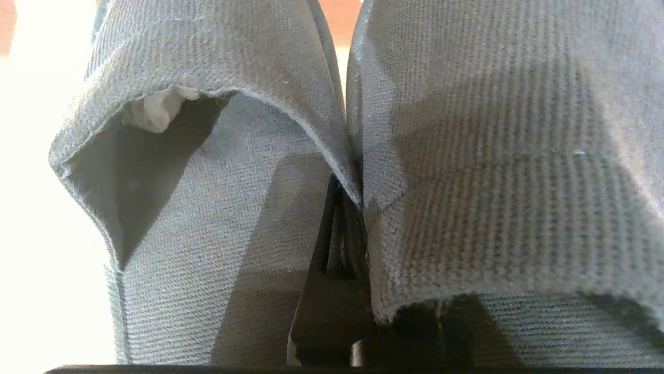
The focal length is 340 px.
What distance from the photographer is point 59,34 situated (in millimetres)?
262

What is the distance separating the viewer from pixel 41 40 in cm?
26.2

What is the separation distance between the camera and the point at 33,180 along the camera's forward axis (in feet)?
0.979

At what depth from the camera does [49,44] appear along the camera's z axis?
0.264 meters

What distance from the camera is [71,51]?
0.266 m

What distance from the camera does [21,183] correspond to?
0.300 m

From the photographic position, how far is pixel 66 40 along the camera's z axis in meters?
0.263

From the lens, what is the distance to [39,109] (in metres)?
0.280
